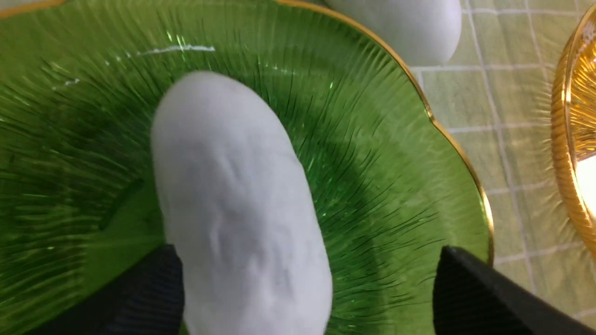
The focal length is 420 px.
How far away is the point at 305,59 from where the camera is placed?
0.201 m

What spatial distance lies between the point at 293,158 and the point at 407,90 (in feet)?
0.232

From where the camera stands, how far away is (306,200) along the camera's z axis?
0.172 metres

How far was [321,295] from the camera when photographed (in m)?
0.166

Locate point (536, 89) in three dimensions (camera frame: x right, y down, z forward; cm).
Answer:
(15.9, -5.6, 28.3)

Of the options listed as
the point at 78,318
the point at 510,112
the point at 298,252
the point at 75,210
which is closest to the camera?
the point at 78,318

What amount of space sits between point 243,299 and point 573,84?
0.842 ft

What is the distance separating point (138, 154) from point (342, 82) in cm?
10.3

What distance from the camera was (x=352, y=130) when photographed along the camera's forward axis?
0.218 m

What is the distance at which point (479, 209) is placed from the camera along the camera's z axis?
201 mm

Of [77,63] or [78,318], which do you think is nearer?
[78,318]

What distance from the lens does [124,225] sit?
0.619ft

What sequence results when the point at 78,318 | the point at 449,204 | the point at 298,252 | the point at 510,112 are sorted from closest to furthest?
the point at 78,318 → the point at 298,252 → the point at 449,204 → the point at 510,112

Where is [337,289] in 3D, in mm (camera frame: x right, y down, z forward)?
(19, 59, 213)

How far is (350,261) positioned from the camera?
218 millimetres

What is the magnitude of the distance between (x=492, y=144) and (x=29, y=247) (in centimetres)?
25.2

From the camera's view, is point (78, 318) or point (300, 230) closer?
point (78, 318)

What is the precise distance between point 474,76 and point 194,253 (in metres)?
0.210

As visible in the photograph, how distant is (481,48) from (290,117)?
150mm

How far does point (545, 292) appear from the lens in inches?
9.85

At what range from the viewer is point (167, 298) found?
107mm

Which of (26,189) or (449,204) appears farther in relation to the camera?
(449,204)

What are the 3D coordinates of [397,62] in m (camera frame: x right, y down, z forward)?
(0.047, -0.053, 0.203)
